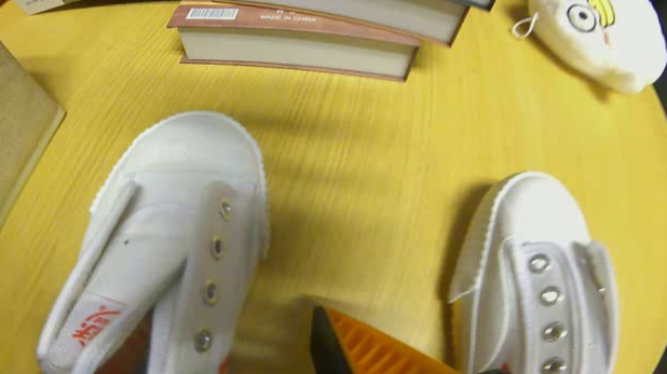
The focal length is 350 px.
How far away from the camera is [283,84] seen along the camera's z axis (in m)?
0.233

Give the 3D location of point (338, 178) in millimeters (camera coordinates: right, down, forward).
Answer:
(3, -6, 204)

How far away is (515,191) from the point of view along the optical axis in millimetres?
164

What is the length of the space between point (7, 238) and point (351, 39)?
0.277 meters

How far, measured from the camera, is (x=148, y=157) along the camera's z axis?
0.488ft

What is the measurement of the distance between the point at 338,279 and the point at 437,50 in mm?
222

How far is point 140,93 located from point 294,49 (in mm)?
116

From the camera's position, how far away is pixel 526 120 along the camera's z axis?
0.798ft

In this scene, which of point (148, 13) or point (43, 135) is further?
point (148, 13)

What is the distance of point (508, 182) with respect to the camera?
0.552 ft

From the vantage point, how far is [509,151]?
22.7 centimetres

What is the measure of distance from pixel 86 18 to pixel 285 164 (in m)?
0.278

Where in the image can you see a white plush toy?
(595, 27)

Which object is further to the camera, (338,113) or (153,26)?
(153,26)

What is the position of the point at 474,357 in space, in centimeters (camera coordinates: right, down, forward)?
(6.8, 8.5, 13.2)

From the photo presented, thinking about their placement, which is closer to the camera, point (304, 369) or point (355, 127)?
point (304, 369)

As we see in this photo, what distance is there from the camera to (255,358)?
0.504 feet

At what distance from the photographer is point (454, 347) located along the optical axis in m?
0.165
